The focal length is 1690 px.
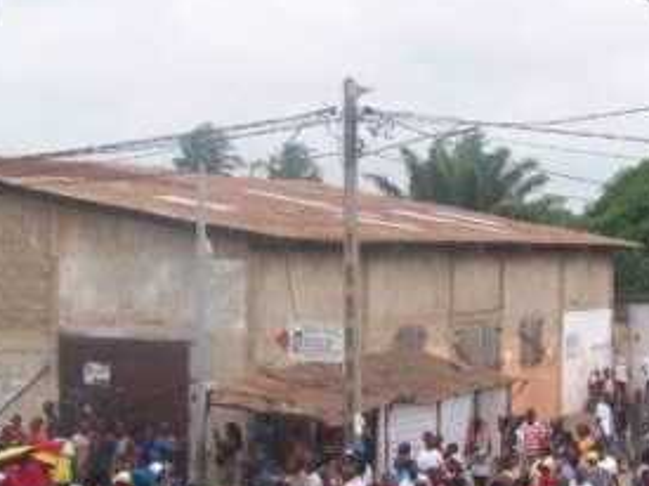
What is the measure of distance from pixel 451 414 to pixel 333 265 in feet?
9.01

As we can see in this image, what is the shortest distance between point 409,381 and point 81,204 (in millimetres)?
5176

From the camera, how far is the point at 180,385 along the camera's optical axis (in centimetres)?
2314

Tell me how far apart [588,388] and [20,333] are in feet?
41.8

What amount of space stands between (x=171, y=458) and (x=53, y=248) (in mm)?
5523

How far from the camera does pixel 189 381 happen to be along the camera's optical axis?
22922mm

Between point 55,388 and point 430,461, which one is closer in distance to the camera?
point 430,461

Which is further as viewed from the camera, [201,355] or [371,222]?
[371,222]

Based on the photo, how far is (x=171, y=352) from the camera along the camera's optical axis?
23.3 metres

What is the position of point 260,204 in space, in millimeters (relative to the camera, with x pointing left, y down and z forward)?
(1050, -646, 28508)

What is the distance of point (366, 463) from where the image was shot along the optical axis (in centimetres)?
1909

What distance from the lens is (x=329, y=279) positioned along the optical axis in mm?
24153

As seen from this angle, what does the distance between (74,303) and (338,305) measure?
3.69 meters

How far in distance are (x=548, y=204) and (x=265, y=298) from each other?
90.3 ft

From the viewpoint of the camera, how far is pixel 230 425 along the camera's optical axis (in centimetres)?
2129

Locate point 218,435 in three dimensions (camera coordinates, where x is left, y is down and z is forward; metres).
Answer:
(1.35, 2.45, 21.74)

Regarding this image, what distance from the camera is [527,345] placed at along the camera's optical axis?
101 feet

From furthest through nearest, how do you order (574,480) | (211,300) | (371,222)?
(371,222), (211,300), (574,480)

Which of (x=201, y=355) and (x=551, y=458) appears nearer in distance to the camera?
(x=551, y=458)

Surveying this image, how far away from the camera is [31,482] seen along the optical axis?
15994 mm

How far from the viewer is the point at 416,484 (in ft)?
50.5

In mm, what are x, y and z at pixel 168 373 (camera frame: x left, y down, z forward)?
(2101, 1781, 23256)

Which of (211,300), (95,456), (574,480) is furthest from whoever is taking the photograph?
(211,300)
